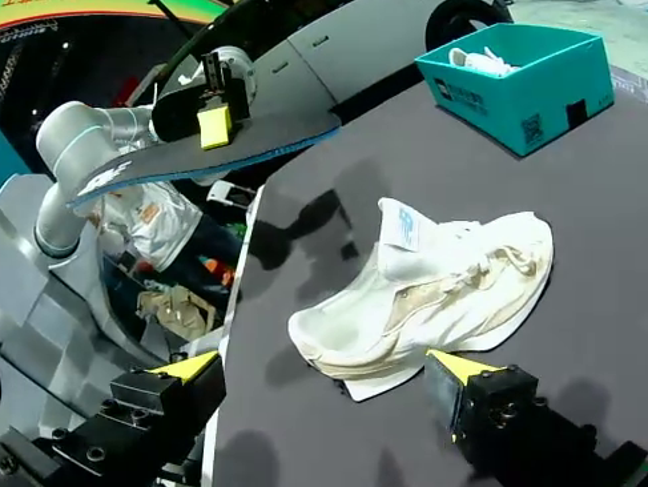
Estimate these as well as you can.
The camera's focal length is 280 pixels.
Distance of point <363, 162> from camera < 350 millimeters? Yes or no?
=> no
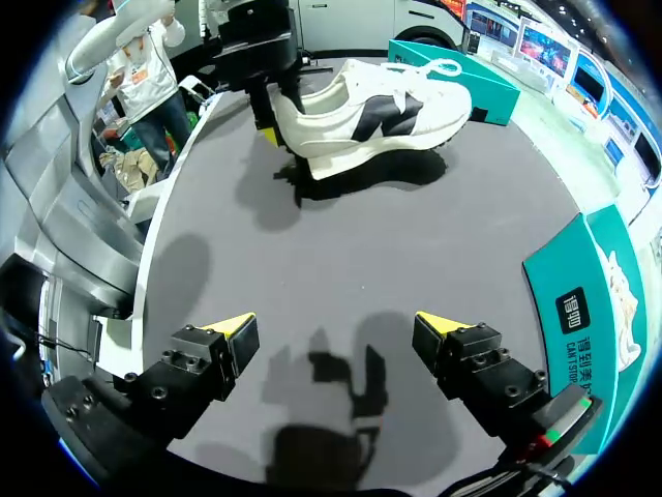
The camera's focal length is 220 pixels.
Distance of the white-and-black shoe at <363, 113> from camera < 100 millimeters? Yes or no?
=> no
